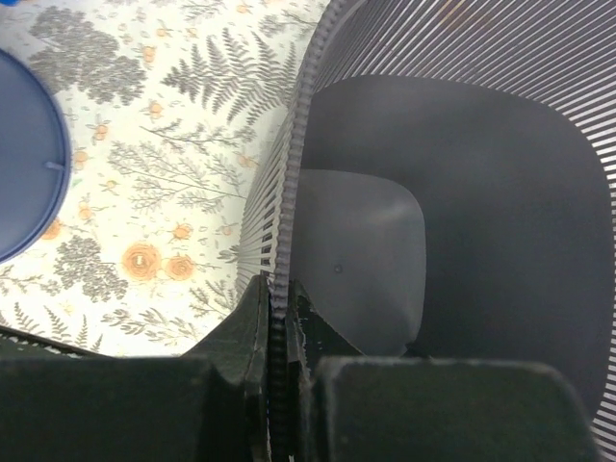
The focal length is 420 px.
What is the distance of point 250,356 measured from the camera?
78 mm

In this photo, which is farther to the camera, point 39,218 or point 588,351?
point 39,218

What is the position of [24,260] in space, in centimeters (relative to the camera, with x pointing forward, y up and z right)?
(41.9, -3.1, -30.1)

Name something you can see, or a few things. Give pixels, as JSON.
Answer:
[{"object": "slatted wall", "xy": [504, 53]}]

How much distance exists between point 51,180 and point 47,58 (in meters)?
0.131

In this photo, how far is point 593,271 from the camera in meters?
0.241

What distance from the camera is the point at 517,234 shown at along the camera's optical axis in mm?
273

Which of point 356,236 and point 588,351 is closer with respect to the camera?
point 588,351

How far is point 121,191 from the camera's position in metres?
0.429

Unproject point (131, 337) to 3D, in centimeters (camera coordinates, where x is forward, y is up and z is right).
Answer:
(43.4, -11.5, -19.0)

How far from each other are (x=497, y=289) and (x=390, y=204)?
0.322ft

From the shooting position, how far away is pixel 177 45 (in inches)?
17.02

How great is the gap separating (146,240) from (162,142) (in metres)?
0.105

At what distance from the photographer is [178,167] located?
43.6 centimetres

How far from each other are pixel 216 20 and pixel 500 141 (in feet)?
1.062

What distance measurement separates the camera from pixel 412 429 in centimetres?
3.1

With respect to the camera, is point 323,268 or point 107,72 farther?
point 107,72

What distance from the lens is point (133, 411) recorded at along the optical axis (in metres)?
0.030
